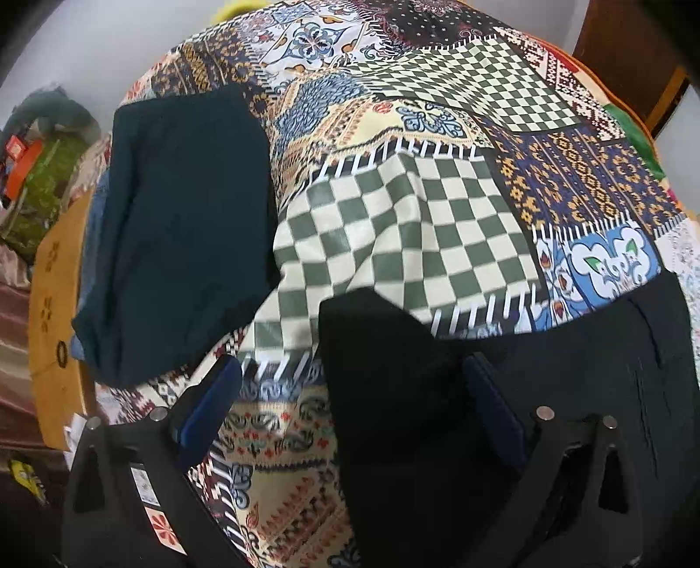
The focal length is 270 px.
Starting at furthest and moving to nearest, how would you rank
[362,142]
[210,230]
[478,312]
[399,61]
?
[399,61] → [210,230] → [362,142] → [478,312]

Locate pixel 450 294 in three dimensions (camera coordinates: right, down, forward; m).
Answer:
(0.049, 0.006, 0.125)

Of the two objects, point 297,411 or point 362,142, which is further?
point 362,142

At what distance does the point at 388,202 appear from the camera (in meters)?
0.134

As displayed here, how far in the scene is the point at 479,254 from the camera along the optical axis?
13.2 centimetres

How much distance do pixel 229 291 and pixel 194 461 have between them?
112mm

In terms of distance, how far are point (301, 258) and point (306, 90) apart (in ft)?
0.672

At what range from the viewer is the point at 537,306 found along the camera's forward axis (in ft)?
0.397

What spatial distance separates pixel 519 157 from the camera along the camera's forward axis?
0.535ft

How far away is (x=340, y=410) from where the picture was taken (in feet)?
0.321

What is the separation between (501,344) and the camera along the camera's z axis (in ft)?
0.373

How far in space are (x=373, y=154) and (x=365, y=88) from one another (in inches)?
3.33

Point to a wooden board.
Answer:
(57, 323)

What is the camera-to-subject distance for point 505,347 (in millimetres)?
113

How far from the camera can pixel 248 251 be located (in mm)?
163

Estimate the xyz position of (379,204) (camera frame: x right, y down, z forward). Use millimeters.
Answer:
(15, -40, 135)

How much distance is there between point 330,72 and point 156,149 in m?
0.208
